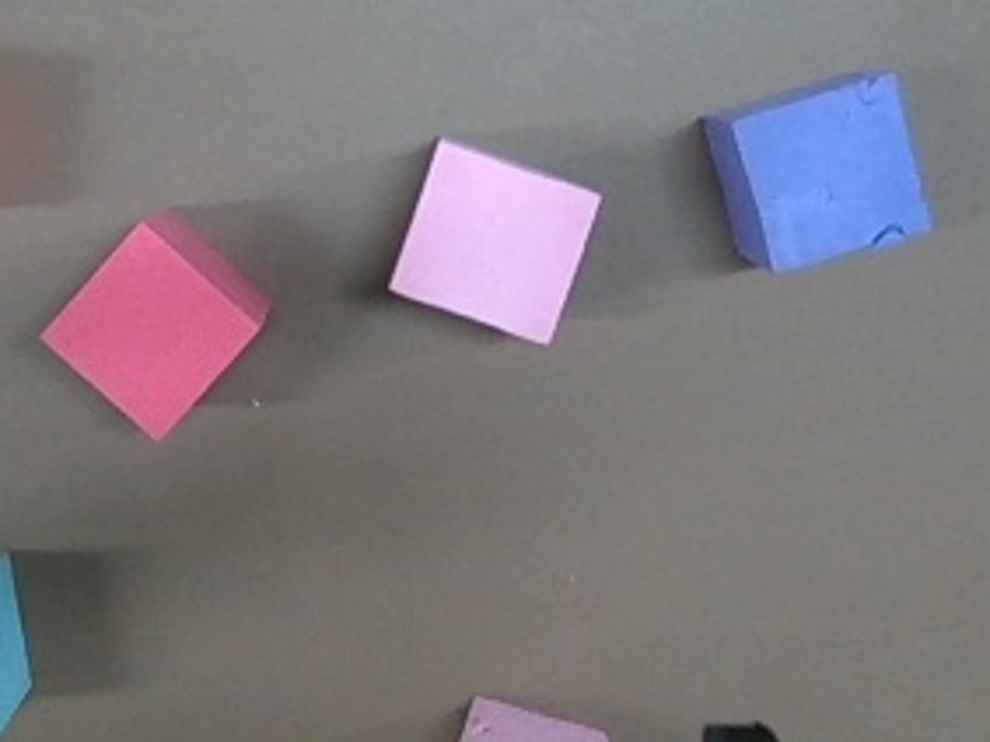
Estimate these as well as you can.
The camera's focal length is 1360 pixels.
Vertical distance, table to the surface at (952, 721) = 0.0in
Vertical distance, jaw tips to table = 15.6in
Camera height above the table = 21.7in
